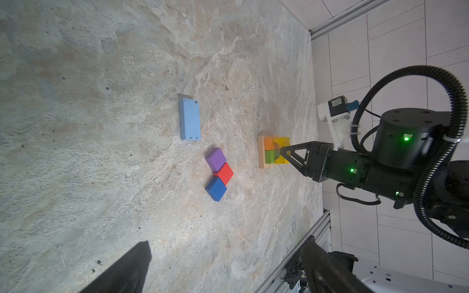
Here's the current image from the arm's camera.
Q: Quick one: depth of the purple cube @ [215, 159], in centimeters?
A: 29.4 centimeters.
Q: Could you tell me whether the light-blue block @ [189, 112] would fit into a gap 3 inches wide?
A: Yes.
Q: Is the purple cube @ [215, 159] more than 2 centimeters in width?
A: Yes.
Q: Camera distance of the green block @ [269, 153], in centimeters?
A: 39.0 centimeters.
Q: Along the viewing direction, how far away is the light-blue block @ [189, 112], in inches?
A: 10.2 inches.
